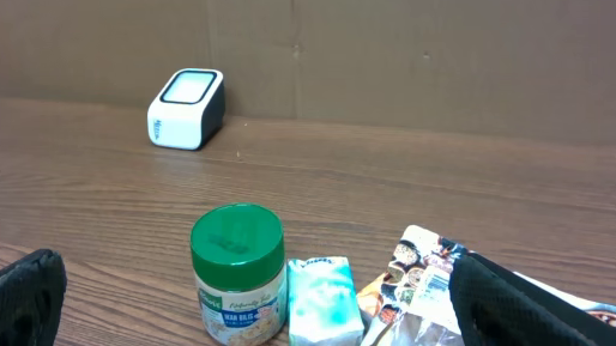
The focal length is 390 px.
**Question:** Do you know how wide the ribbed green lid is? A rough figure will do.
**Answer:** 0.06 m

